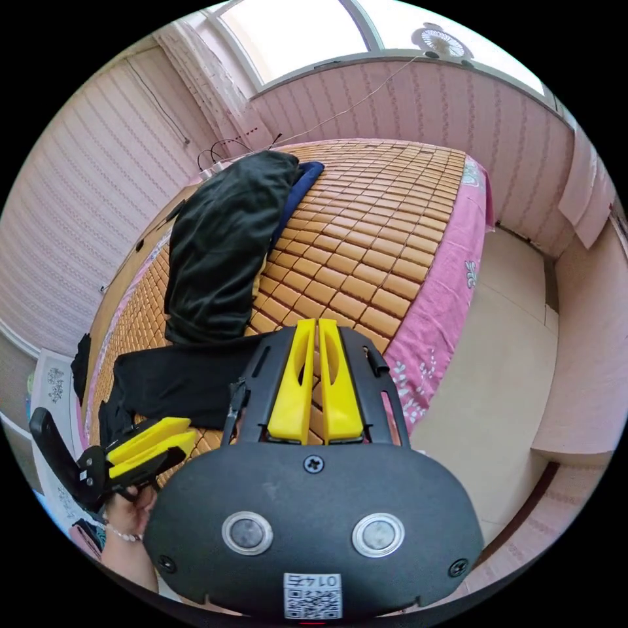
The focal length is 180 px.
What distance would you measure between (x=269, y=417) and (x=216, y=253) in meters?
0.236

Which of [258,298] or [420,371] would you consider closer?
[420,371]

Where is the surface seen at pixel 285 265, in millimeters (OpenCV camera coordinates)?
(-41, -78, 253)

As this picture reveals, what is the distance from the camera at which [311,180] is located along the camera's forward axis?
32.1 cm

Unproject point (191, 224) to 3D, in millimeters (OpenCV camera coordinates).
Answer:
(-199, -156, 236)

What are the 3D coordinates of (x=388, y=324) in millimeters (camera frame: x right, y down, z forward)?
(75, 4, 177)

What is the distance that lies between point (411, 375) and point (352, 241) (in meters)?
0.179

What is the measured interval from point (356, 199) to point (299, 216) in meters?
0.103

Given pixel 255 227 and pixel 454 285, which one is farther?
pixel 255 227

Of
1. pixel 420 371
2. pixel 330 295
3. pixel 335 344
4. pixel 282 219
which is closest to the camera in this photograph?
pixel 335 344

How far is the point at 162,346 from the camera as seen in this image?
29.6 centimetres

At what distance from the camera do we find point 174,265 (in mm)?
248

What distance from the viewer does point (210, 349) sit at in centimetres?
23.3

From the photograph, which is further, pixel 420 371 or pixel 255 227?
pixel 255 227

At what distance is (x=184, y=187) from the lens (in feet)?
3.443

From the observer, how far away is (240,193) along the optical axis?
217 mm

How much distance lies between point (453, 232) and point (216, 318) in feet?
1.107

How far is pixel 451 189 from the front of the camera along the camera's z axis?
210 mm

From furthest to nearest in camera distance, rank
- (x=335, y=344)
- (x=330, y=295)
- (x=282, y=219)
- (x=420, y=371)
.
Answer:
1. (x=282, y=219)
2. (x=330, y=295)
3. (x=420, y=371)
4. (x=335, y=344)

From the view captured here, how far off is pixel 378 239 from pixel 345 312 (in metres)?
0.110

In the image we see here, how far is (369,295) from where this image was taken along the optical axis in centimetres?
19.5

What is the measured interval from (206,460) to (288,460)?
2.6 cm

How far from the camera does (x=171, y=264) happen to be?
253 millimetres
